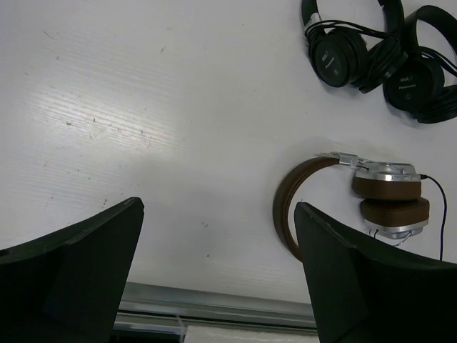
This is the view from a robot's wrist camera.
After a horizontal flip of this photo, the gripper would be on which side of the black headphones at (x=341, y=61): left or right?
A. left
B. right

B

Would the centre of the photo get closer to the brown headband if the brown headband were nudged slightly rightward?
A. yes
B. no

B

